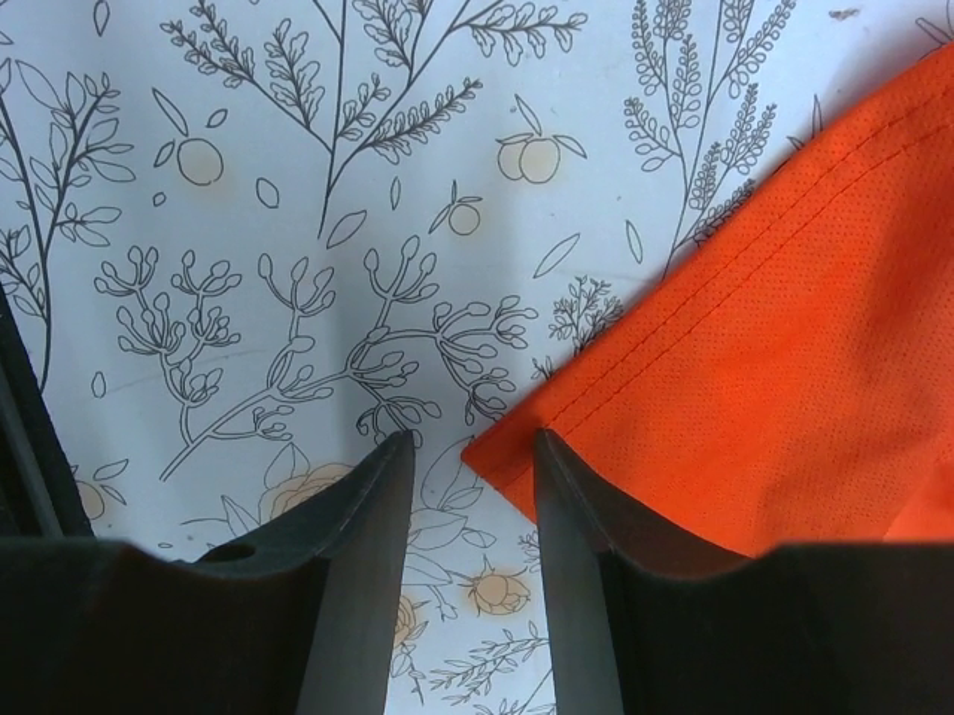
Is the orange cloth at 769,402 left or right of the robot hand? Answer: Right.
